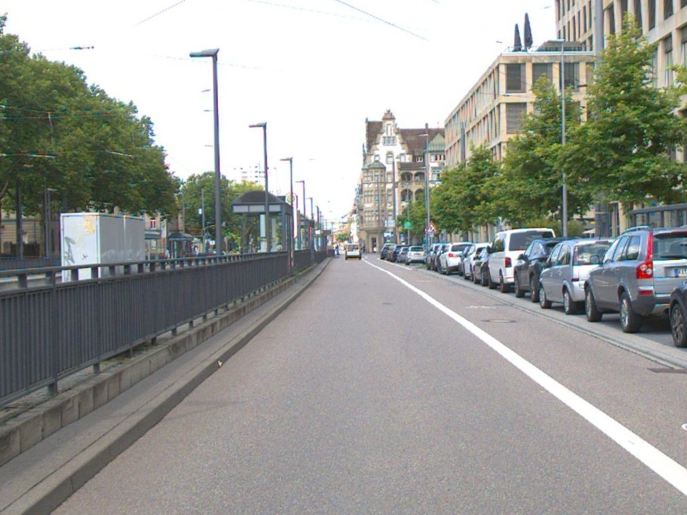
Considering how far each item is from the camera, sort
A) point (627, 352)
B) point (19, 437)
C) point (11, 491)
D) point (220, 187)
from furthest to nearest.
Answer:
point (220, 187), point (627, 352), point (19, 437), point (11, 491)

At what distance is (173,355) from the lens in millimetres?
13254

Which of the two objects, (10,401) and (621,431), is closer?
(10,401)

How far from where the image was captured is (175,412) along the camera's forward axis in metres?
9.72

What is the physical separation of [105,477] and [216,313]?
12085 millimetres

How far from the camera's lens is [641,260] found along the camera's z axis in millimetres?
18440

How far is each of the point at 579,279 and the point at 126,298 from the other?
14420 mm

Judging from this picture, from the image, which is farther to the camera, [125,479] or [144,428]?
[144,428]

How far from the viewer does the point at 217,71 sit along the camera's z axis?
20752 mm

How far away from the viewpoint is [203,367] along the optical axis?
40.5 feet

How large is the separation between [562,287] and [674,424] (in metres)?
16.0

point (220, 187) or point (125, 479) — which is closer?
point (125, 479)

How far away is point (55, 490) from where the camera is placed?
247 inches

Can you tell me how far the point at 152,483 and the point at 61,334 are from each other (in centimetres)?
246

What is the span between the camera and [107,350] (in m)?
10.4

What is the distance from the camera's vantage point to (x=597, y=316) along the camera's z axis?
2160 cm

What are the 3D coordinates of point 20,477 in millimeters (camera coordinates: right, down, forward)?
(-1781, 1161, 6221)

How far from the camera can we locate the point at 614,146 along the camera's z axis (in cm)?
3615

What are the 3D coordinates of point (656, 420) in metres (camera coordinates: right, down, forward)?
(2.64, 1.32, 9.18)

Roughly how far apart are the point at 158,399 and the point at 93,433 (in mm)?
1882

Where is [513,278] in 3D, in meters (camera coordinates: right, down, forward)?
(5.40, 0.64, 34.66)

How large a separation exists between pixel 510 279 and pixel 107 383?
25.7 metres

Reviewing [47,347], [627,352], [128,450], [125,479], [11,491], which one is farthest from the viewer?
[627,352]
